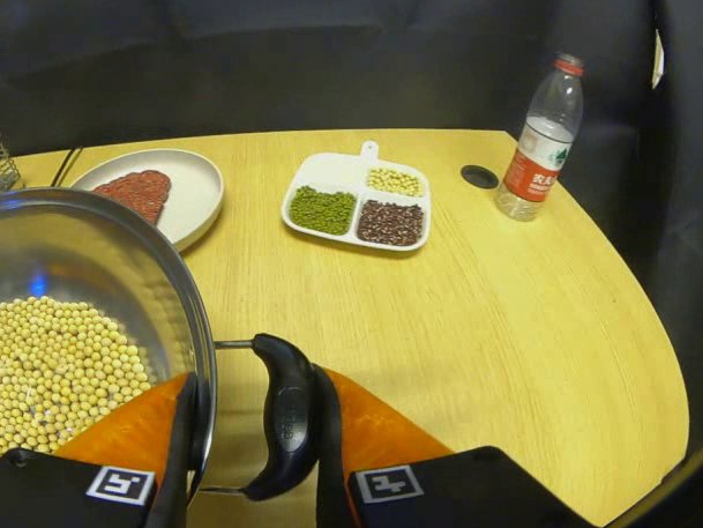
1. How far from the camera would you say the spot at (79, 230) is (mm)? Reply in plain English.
The spot at (79, 230) lies at roughly 177 mm from the camera.
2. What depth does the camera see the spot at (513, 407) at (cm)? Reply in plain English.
The z-distance from the camera to the spot at (513, 407) is 27.4 cm.
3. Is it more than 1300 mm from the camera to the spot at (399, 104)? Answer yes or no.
No.
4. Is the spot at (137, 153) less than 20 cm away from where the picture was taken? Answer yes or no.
No.
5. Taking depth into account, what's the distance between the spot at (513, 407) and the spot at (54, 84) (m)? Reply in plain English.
The Euclidean distance from the spot at (513, 407) to the spot at (54, 84) measures 0.748 m.
